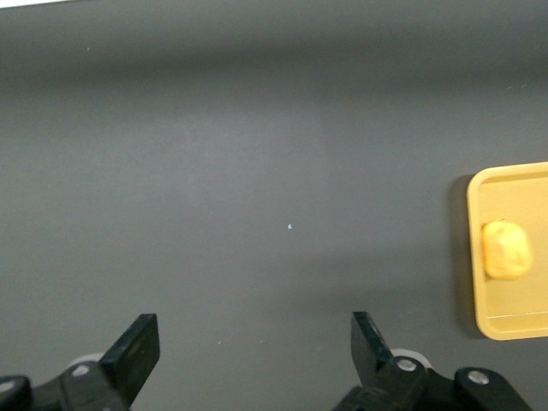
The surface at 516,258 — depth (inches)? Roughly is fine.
18
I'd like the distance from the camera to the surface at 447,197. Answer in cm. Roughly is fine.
52
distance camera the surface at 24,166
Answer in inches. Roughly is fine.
21
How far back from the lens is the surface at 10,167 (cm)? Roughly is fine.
52
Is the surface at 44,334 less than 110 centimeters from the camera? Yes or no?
Yes.
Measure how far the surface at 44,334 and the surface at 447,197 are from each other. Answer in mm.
686
